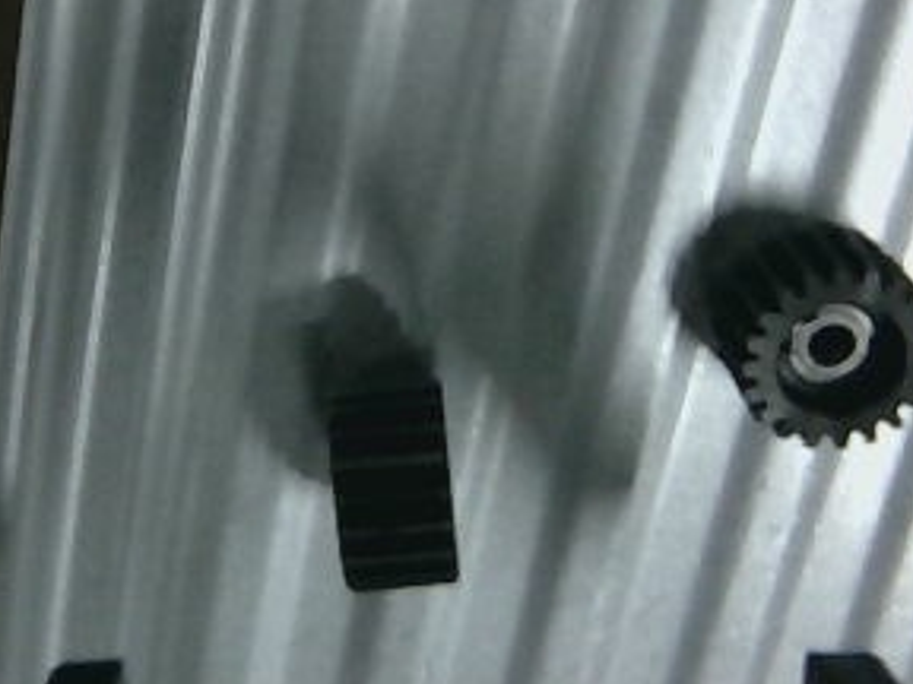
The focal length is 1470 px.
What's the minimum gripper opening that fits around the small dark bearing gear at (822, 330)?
2.0cm
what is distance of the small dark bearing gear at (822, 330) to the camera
15.4cm
